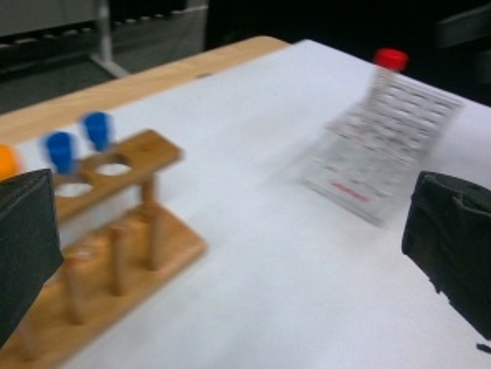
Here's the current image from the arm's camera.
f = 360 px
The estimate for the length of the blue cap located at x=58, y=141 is 0.8in.
